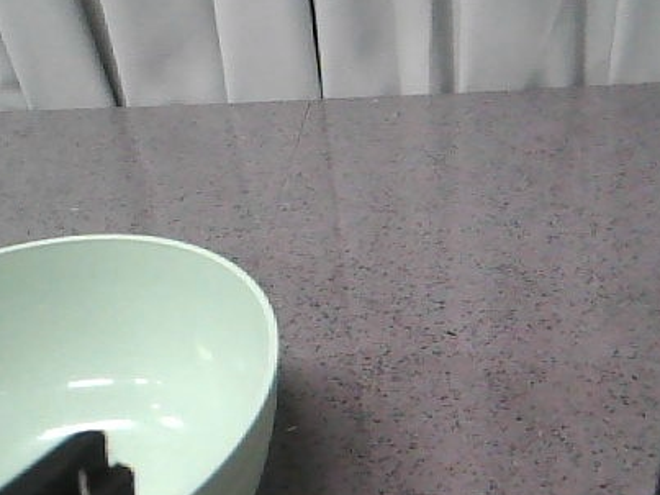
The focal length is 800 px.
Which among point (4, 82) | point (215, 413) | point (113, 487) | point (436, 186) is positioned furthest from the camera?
point (4, 82)

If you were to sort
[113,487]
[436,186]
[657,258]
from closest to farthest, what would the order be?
[113,487], [657,258], [436,186]

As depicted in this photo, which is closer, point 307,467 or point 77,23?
point 307,467

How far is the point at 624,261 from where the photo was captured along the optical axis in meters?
0.50

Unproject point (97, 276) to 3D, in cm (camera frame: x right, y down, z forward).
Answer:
(-11.0, 1.4, 39.0)

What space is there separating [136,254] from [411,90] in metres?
0.45

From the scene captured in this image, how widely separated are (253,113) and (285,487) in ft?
1.50

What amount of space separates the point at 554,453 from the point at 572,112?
403 millimetres

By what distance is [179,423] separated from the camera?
0.39 metres

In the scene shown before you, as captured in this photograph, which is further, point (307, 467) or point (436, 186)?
point (436, 186)

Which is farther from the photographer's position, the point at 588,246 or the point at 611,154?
the point at 611,154

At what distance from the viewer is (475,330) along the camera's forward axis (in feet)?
1.50

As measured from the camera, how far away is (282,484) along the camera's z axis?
0.38 meters

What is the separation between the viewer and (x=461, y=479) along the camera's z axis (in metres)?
0.37

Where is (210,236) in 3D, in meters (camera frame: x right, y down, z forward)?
(-0.085, -0.007, 0.578)

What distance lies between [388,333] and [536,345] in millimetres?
84

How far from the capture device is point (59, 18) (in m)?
0.76

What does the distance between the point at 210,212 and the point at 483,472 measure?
12.45 inches

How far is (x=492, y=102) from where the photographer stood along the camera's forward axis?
73.3 cm

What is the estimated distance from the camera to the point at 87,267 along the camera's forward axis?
38.9cm

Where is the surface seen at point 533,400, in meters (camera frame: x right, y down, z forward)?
(0.104, 0.078, 0.405)

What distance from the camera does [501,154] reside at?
644 millimetres

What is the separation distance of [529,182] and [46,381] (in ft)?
1.21
